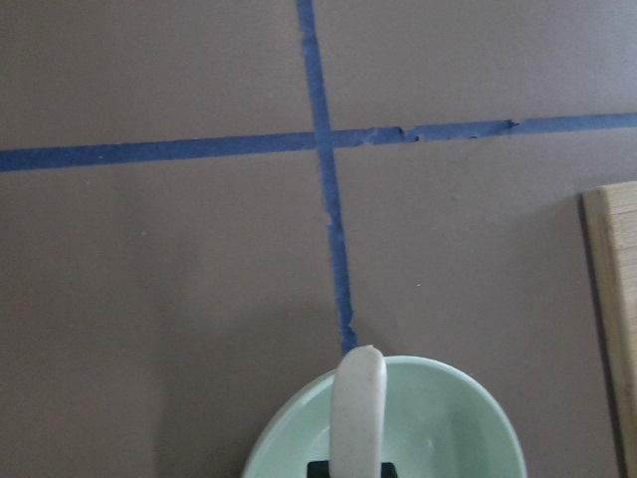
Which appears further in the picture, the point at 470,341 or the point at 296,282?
the point at 470,341

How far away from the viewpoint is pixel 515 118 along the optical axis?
0.30 m

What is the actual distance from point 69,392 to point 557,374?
278 millimetres

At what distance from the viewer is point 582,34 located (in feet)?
1.05

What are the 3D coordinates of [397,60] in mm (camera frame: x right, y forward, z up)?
(47, 274, 107)

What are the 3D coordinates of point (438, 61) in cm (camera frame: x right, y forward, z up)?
(7.3, 28.3, 11.0)

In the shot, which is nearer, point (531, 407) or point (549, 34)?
point (531, 407)

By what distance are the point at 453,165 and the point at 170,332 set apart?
7.33 inches

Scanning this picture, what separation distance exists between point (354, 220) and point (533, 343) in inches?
5.50

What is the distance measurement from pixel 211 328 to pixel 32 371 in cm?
8.0

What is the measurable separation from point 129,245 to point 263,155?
0.08m

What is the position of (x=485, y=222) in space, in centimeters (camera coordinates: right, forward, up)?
(10.2, 28.4, 1.2)

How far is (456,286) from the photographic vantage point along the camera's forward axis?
0.902ft

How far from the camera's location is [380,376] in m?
0.13

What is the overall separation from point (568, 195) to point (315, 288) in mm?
185

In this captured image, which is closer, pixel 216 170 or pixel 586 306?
pixel 216 170

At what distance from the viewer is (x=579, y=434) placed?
29.4 centimetres

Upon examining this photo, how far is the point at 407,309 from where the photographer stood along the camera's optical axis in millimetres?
264

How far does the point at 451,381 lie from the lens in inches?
8.28

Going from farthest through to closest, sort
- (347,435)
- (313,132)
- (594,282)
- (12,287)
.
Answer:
(594,282) → (313,132) → (12,287) → (347,435)

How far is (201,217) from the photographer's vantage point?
234 millimetres

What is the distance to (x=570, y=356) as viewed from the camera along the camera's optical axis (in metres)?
0.30

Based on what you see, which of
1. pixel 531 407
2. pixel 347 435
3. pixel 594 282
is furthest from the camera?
pixel 594 282
